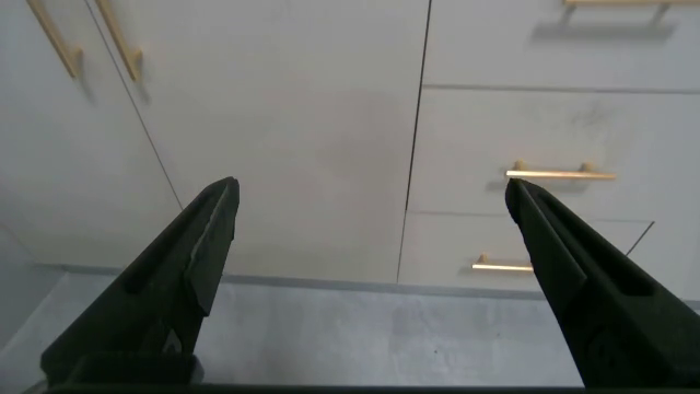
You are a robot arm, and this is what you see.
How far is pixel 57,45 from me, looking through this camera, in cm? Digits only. 40.6
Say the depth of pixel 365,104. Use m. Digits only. 0.442
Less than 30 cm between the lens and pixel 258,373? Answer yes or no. no
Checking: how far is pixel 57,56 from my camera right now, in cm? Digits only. 43.2
